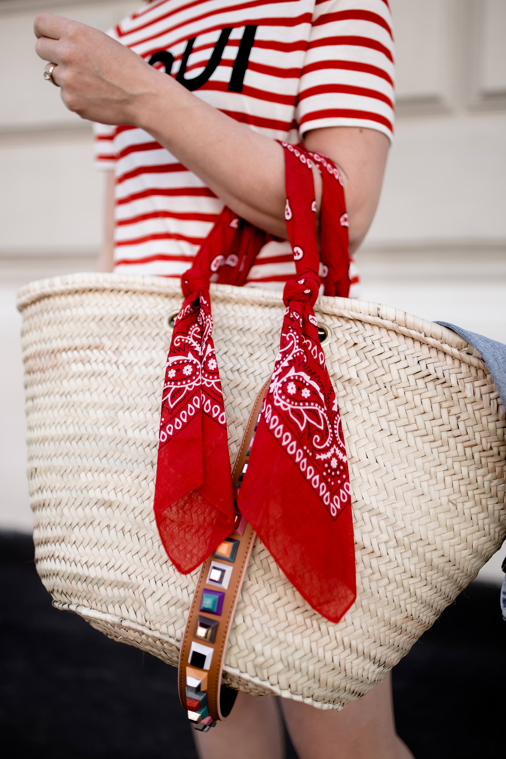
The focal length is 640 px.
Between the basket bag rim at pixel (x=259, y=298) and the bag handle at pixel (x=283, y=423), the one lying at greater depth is the basket bag rim.
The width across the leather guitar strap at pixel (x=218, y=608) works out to 40 mm.
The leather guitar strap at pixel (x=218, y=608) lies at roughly 596 mm from the camera.
